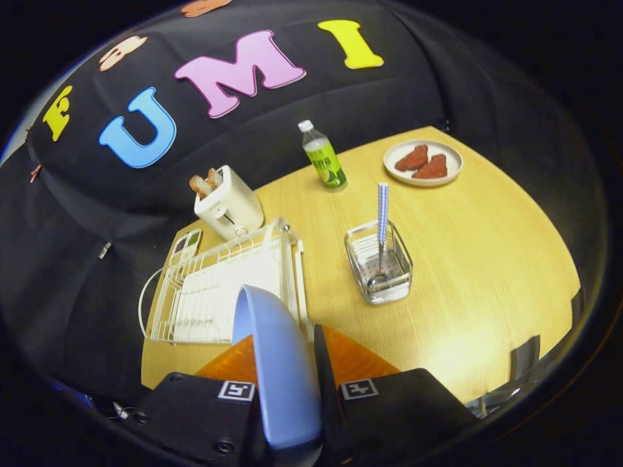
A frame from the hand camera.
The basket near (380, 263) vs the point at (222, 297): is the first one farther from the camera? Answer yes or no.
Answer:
No.
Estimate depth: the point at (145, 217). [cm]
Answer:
~75.4 centimeters.
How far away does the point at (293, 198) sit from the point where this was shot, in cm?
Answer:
~58.4 centimeters.
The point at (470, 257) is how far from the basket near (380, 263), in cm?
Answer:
~15.7 centimeters.
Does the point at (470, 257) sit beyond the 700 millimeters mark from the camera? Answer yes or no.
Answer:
No.
